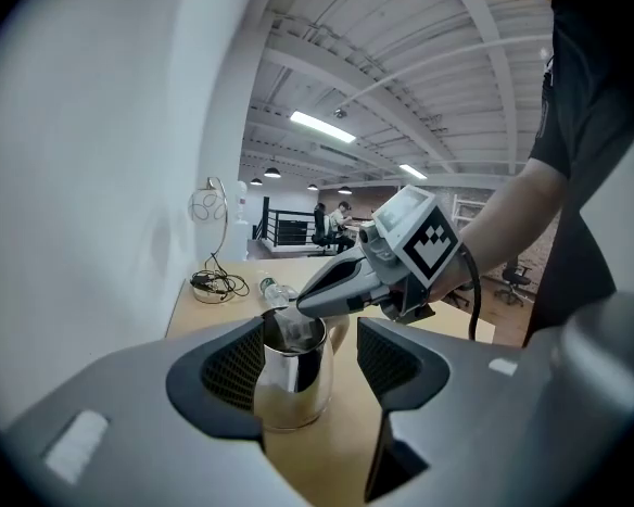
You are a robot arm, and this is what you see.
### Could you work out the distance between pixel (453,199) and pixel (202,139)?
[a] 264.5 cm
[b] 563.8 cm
[b] 563.8 cm

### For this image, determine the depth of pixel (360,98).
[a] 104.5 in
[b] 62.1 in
[b] 62.1 in

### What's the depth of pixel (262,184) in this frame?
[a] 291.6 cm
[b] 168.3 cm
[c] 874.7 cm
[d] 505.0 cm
[d] 505.0 cm

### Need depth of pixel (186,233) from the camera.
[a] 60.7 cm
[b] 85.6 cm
[a] 60.7 cm

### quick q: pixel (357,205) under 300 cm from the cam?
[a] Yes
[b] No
[b] No

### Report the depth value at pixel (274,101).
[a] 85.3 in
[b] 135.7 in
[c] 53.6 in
[a] 85.3 in

